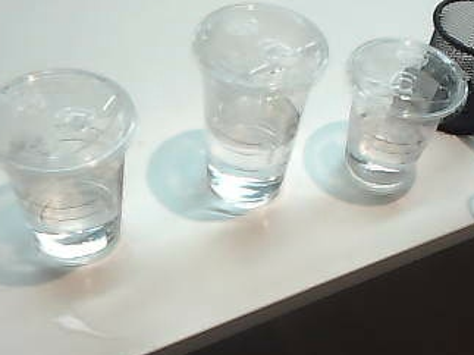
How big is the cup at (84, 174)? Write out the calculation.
Actual span ≈ 13.8 cm
Edges: (31, 74), (118, 237)
Span in pixels = √((118 − 31)² + (237 − 74)²) = 185 px
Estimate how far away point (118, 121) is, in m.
0.435
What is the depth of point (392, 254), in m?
0.540
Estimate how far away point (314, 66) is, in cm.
46.7
